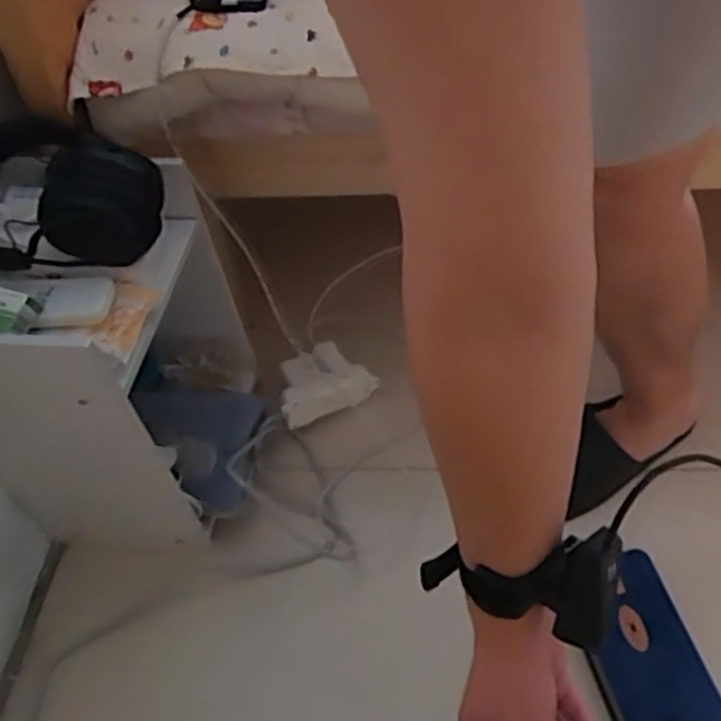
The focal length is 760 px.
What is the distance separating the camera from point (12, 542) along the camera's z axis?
3.090 feet

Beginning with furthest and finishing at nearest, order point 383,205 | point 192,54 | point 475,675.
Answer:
point 383,205 → point 192,54 → point 475,675

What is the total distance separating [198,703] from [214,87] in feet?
2.194

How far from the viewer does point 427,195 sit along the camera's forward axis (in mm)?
329

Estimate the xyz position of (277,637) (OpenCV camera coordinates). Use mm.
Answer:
(-91, 313, 941)

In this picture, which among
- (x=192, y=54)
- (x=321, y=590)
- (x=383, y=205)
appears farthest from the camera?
(x=383, y=205)

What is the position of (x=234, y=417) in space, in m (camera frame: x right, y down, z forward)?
(-0.156, 0.067, 0.999)

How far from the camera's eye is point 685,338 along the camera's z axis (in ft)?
2.615

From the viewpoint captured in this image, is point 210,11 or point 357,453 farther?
point 357,453

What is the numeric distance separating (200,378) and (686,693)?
2.242ft

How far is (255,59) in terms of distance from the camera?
0.759 metres

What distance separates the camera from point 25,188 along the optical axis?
2.751 feet

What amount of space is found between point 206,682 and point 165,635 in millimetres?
68

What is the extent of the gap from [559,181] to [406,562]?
0.731 metres

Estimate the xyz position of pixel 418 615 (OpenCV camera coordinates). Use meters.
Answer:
(0.073, 0.297, 0.947)

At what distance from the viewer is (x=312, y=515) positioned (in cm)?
98.0

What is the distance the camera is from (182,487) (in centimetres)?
90.8

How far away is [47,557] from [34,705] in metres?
0.165

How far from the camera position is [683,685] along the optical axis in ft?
2.626

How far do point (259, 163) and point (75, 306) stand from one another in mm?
301

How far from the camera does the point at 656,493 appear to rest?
1.080 m

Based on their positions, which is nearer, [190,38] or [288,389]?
[190,38]
